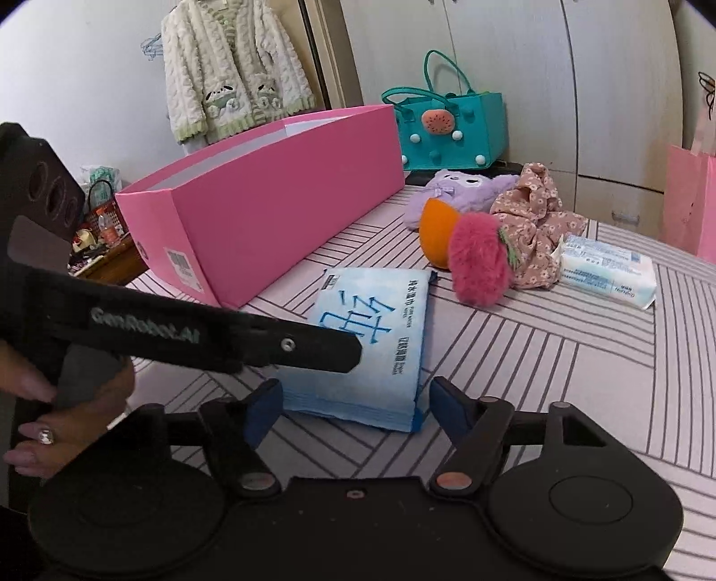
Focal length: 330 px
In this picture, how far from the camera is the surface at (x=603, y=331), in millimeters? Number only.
168
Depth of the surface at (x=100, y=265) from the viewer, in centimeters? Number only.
101.6
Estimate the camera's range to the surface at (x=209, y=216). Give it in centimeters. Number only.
21.3
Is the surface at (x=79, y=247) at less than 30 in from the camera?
no
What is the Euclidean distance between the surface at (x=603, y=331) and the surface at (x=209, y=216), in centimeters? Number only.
27.4
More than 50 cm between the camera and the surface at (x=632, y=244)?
no
